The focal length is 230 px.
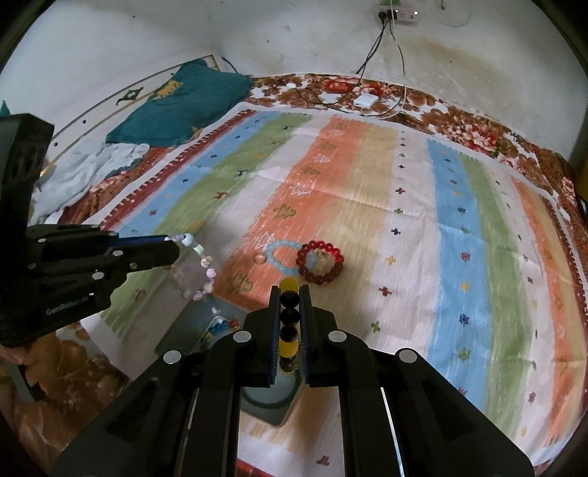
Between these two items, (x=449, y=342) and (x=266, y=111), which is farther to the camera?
(x=266, y=111)

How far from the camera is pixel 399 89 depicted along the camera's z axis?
2.430 feet

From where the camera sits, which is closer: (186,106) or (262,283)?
(262,283)

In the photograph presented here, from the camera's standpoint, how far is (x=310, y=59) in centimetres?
83.0

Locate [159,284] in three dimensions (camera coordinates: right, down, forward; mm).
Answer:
(-205, 69, 299)

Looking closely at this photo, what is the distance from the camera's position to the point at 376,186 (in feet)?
1.417

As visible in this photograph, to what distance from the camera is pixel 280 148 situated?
21.50 inches

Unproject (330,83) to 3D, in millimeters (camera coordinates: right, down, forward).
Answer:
(173, -718, 839)

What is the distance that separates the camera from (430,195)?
41.0cm

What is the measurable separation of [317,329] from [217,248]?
301 mm

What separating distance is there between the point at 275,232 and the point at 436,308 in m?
0.275

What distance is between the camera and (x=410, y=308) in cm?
26.5

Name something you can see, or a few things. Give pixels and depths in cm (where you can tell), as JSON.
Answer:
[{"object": "grey tray", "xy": [191, 323], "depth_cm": 22.4}, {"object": "pale pastel bracelet", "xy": [200, 269]}]

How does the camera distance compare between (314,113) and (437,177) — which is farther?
(314,113)

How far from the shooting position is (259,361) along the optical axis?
0.064m

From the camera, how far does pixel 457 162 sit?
1.642 feet

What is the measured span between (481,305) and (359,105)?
78.4cm

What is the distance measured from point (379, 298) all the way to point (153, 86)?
1159 millimetres
